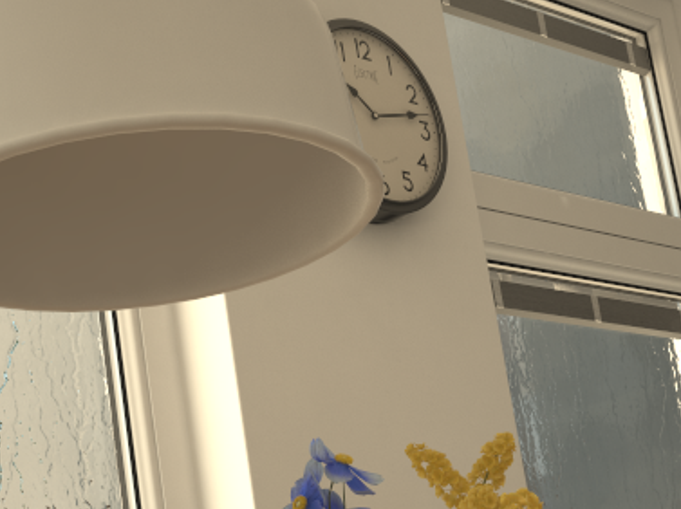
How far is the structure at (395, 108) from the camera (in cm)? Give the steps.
Endpoints: (355, 20), (399, 217)
Physical span ≈ 36.3 cm
Span in pixels = √((399 − 355)² + (217 − 20)²) = 202 px
Focal length ≈ 1600 px
Distance = focal length × physical span / span in pixels = 1600 × 36.3 / 202 = 287.5 cm
